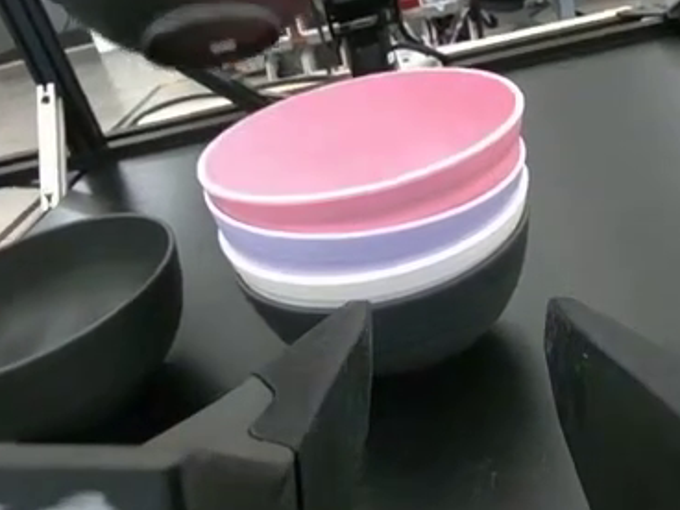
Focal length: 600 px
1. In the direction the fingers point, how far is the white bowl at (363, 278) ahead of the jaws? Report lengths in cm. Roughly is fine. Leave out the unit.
12
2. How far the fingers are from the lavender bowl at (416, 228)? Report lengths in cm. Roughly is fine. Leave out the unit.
12
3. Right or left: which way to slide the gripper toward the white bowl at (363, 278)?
left
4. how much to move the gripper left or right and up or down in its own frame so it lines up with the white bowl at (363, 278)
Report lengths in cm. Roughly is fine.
left: 3 / down: 5
